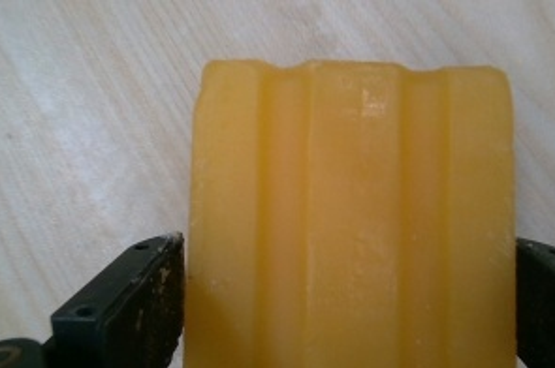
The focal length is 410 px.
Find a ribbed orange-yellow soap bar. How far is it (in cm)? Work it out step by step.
Location: (348, 314)
Edge pixels: (189, 256), (512, 256)
Span in pixels = 512 − 189 = 323 px
True span ≈ 6.3 cm
Depth = focal length × true span ÷ span in pixels = 410 × 6.3 ÷ 323 = 8.0 cm
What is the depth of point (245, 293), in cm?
7.8
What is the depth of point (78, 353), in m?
0.062
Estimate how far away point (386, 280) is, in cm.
7.7
